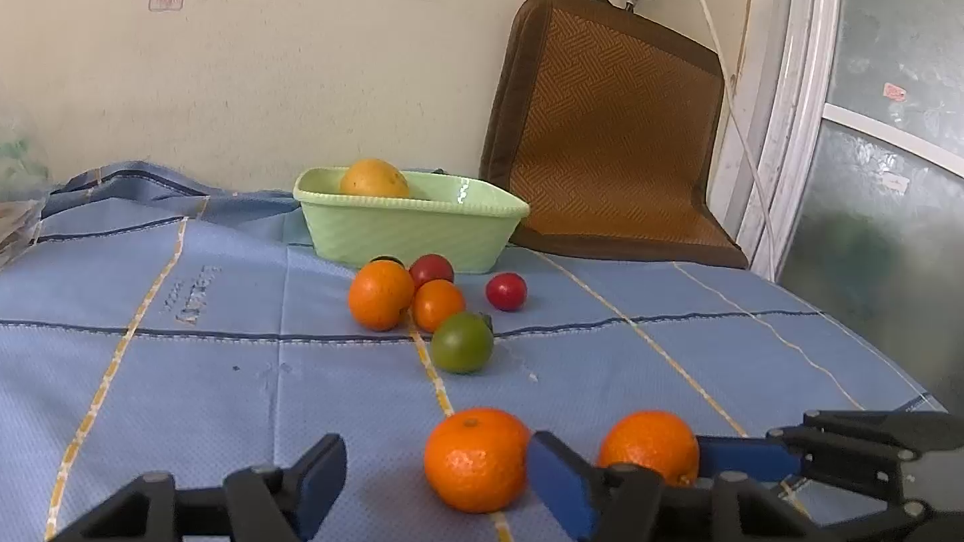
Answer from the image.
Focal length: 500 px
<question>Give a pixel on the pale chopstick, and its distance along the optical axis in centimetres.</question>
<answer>I'd need a view that shows the pale chopstick, and this one doesn't.</answer>
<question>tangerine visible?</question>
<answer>yes</answer>
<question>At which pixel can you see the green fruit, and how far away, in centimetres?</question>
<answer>(462, 343), 23.6cm</answer>
